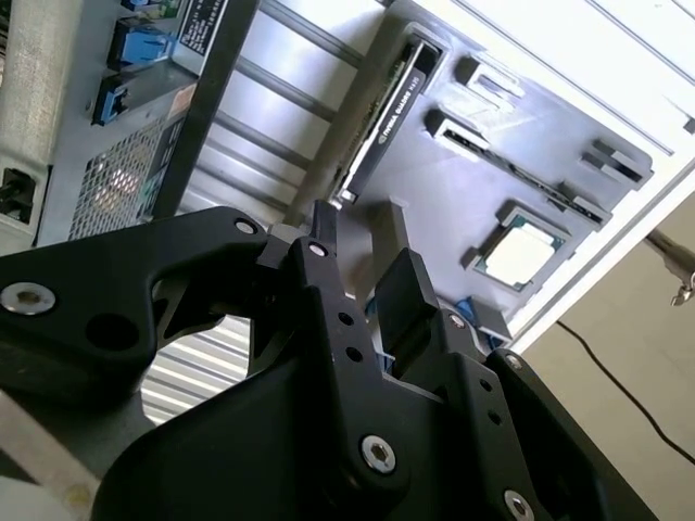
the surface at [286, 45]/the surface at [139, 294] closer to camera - The surface at [139, 294]
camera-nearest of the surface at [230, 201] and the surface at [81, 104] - The surface at [81, 104]
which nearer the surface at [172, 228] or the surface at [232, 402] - The surface at [232, 402]
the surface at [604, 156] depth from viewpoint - 0.284 m
